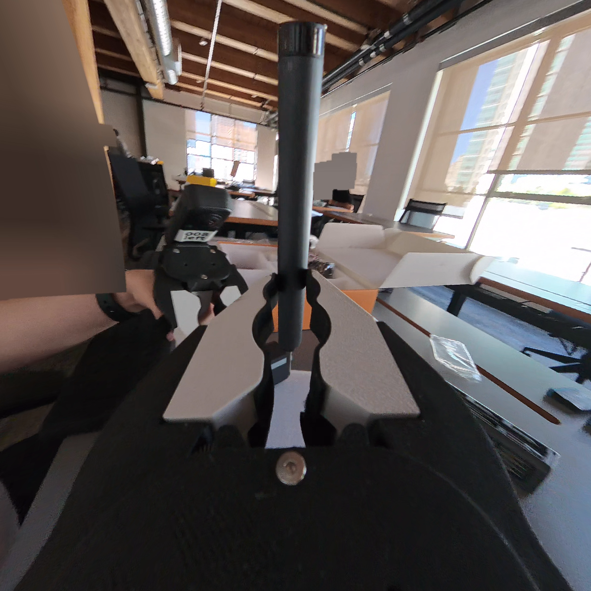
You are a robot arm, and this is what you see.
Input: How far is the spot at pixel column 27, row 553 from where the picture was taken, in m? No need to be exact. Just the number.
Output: 0.17
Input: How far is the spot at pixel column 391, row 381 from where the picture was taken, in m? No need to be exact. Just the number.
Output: 0.07
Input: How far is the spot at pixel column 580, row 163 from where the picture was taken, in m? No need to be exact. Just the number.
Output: 2.47
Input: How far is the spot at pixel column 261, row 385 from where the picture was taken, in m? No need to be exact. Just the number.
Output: 0.07
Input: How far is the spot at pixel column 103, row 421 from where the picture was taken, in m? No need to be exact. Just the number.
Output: 0.25
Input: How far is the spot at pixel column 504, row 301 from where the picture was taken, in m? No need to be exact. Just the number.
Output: 1.21
